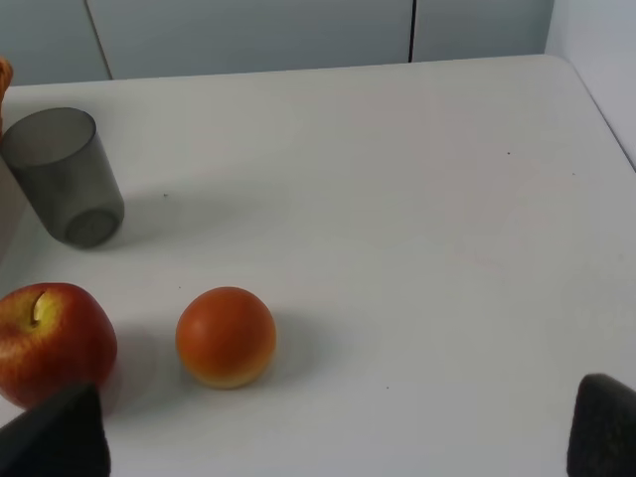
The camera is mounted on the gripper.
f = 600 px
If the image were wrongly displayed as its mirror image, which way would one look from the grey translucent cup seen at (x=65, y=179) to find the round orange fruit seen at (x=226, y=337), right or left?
Left.

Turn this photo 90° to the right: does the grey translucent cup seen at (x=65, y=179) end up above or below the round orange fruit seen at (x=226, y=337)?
Above.

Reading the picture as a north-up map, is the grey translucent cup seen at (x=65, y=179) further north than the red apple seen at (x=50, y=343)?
Yes.

